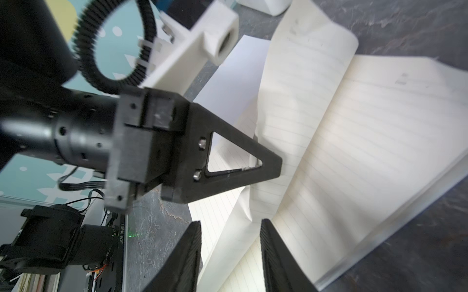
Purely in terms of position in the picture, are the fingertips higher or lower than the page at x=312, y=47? The fingertips are lower in the picture.
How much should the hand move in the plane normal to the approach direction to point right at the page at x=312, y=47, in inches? It's 2.7 in right and 3.6 in up.
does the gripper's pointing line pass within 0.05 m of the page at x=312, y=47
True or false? false
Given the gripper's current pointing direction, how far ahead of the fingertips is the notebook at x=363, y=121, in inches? Around 2.8 in forward.
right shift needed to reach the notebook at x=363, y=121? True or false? true
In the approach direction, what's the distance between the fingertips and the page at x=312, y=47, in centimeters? Close to 9.7 cm.
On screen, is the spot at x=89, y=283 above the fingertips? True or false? False.
